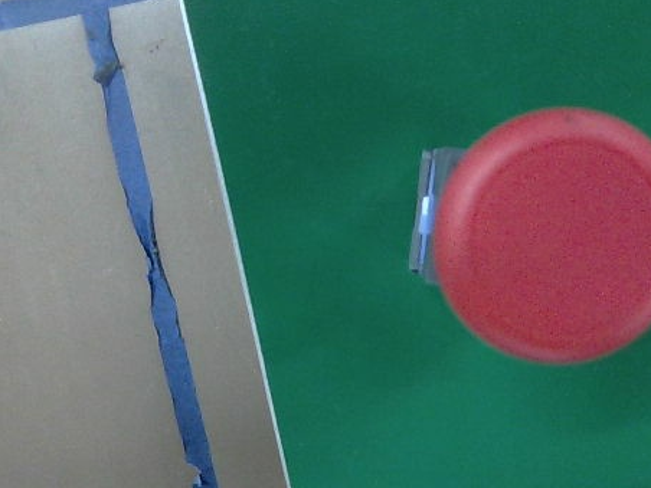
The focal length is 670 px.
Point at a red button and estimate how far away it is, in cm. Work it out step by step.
Location: (562, 226)
Endpoints: (561, 108), (561, 362)
Size in pixels = 362 - 108 = 254 px
Physical size ~ 4.8 cm
Depth = focal length * physical size / size in pixels = 670 * 4.8 / 254 = 12.7 cm
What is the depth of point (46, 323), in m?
0.252
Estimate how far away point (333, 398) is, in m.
0.177
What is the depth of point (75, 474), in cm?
26.0
